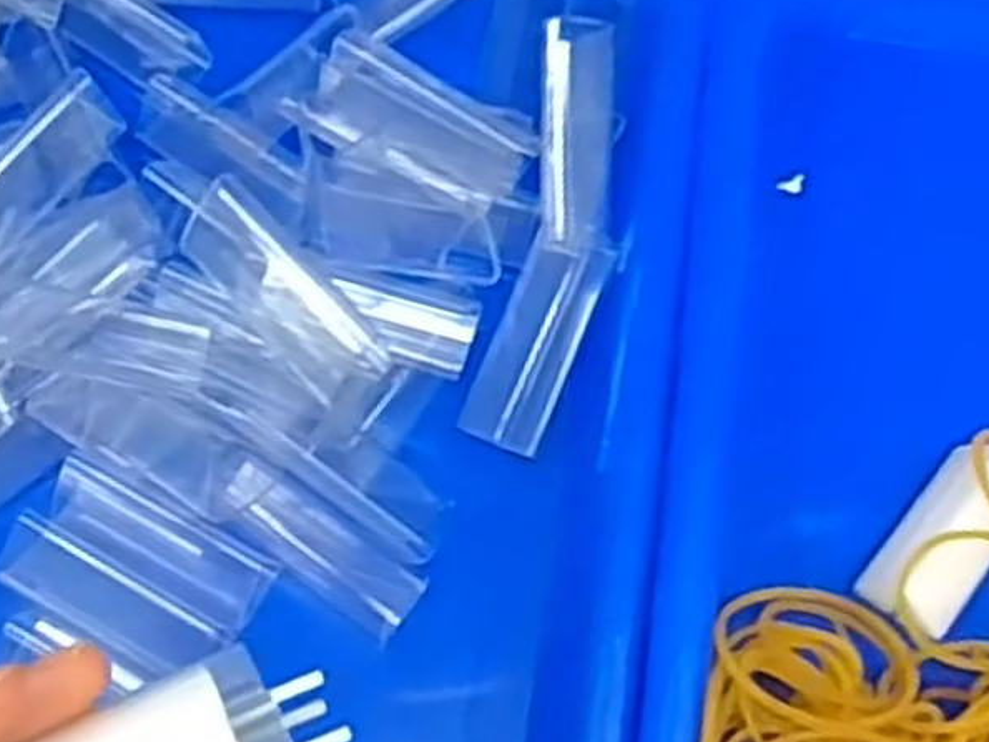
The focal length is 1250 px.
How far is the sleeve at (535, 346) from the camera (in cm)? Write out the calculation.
Opposite edges: (585, 242), (499, 450)
Physical span ~ 5.4 cm
Apparent span = sqrt((585 - 499)**2 + (450 - 242)**2) = 225 px
Distance from the camera = focal length * physical span / apparent span = 1250 * 5.4 / 225 = 30.0 cm
